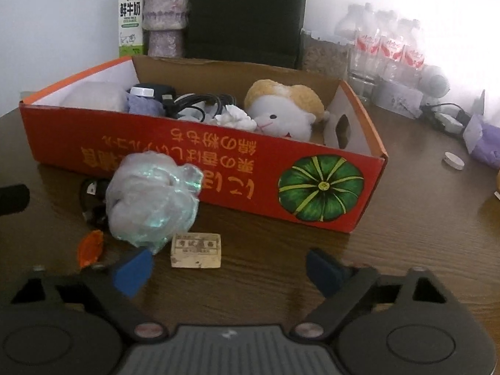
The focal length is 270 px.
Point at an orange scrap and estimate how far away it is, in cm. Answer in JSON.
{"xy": [90, 246], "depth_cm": 16.2}
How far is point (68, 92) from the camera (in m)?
0.270
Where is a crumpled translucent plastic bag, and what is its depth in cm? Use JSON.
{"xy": [153, 203], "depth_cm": 15.1}
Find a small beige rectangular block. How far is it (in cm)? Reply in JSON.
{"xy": [196, 249], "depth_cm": 16.4}
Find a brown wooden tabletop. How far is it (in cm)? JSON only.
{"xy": [394, 250], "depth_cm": 18.9}
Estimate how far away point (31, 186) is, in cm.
22.0
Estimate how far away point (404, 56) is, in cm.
49.0
